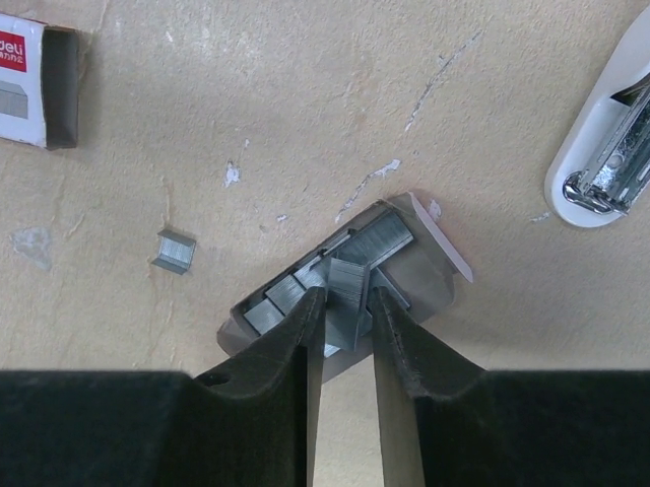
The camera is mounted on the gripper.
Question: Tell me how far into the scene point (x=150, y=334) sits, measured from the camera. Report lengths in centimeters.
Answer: Approximately 18.2 centimeters.

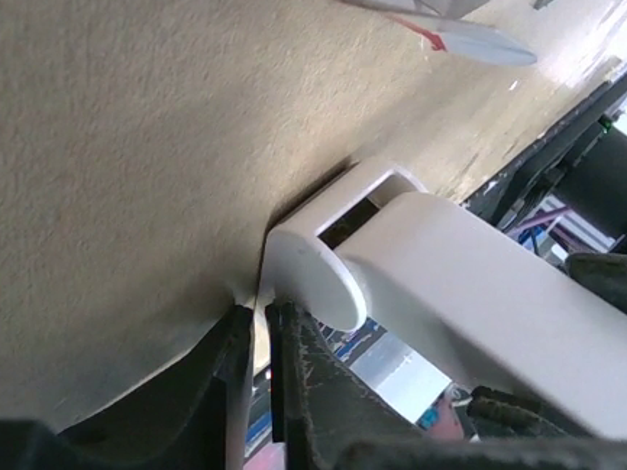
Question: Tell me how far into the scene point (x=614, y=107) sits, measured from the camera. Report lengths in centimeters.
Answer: Approximately 46.0 centimeters.

